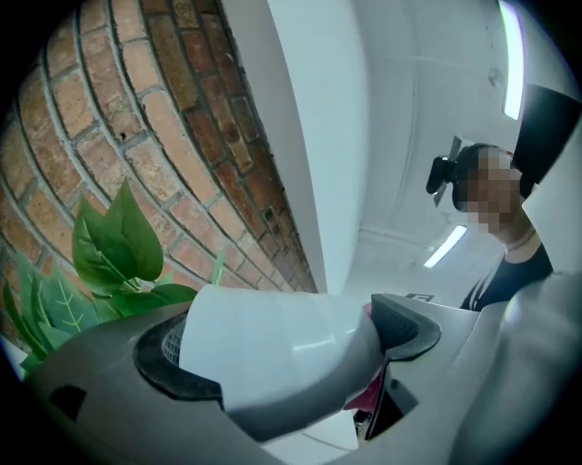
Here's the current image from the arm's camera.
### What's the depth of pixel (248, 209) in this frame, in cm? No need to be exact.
About 37 centimeters.

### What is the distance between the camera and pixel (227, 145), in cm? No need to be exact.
Maybe 26 centimeters.

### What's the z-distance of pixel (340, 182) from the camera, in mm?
Approximately 565 millimeters.

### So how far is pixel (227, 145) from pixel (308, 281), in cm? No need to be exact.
~97 centimeters

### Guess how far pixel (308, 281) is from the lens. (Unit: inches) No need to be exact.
Roughly 39 inches.

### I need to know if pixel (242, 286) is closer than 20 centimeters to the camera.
no

